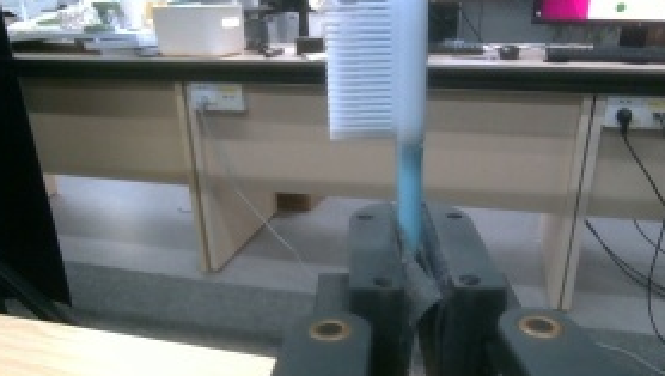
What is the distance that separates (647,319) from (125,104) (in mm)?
1769

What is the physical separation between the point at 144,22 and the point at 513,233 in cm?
161.1

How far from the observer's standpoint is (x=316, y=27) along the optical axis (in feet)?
6.01

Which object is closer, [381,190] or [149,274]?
[381,190]

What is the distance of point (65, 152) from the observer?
1.88m

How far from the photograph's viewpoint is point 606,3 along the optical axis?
1.50m

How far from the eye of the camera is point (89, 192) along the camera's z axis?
2.73 m

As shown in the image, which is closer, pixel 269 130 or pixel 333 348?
pixel 333 348

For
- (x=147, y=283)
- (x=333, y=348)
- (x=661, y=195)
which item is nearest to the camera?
(x=333, y=348)

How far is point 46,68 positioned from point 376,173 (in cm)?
90.9

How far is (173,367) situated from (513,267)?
161.5 centimetres

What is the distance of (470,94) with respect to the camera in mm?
1433

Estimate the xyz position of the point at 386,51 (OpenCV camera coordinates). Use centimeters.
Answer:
(1.0, -2.4, 9.2)

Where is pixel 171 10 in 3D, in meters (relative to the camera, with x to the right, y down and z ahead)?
(-0.483, -0.531, 1.609)

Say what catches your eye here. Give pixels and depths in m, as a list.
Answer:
- toothbrush (388, 56): 0.092 m

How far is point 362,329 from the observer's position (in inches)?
2.77

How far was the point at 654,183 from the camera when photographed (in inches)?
52.03

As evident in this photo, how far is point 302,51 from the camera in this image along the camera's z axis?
1.66m
